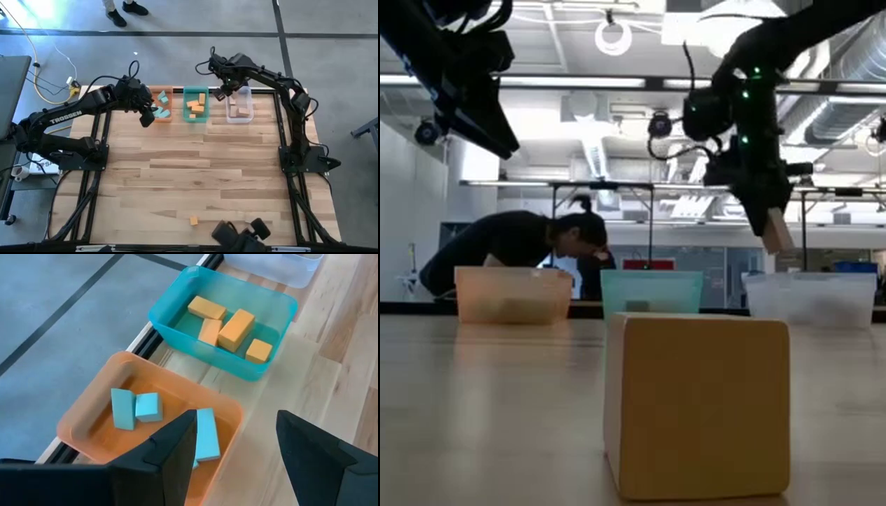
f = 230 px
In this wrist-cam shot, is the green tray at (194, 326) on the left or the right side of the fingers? left
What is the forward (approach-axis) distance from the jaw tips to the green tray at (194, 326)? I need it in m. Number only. 0.296
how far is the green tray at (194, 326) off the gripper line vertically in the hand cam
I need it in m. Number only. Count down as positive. -0.013
